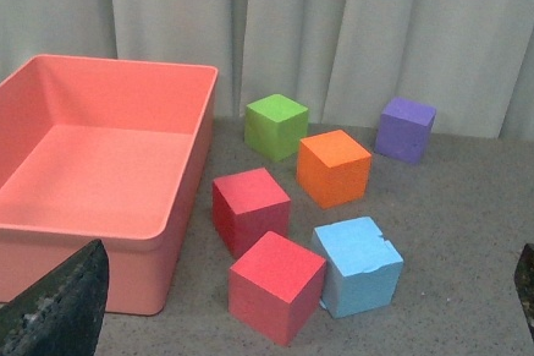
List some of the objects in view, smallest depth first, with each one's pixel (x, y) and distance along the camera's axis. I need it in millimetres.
- red cube: [276, 286]; 383 mm
- light blue cube: [363, 270]; 405 mm
- red cube: [249, 204]; 466 mm
- orange cube: [332, 168]; 530 mm
- green cube: [275, 125]; 610 mm
- purple cube: [405, 125]; 631 mm

